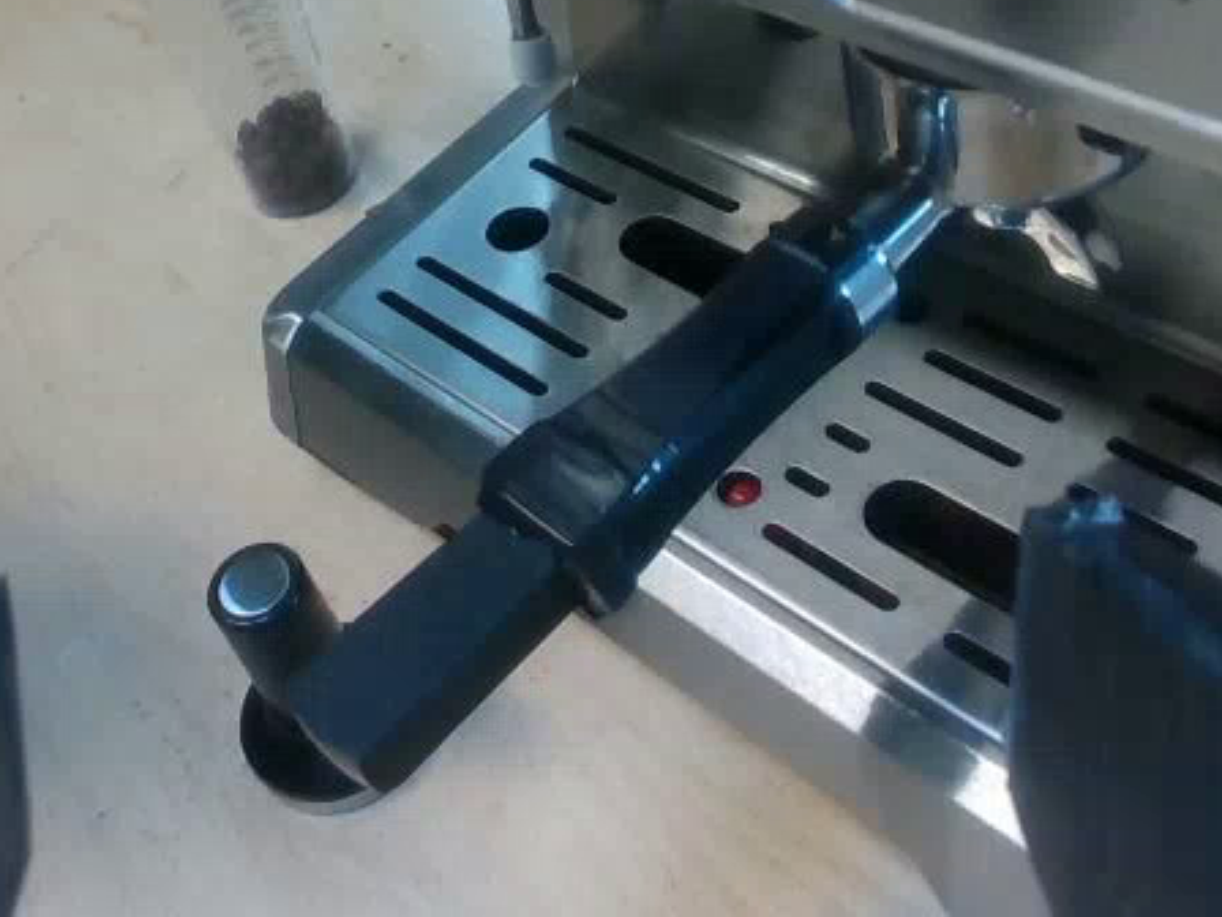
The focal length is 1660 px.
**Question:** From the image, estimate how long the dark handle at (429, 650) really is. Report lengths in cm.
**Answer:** 4.8 cm

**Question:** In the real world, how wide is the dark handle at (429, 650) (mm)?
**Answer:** 23 mm

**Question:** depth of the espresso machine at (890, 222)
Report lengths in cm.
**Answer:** 30.3 cm

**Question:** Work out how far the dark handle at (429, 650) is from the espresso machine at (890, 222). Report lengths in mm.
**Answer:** 114 mm

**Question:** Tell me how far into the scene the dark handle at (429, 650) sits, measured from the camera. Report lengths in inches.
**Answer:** 10.5 in

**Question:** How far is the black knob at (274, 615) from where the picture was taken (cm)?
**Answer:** 39.2 cm

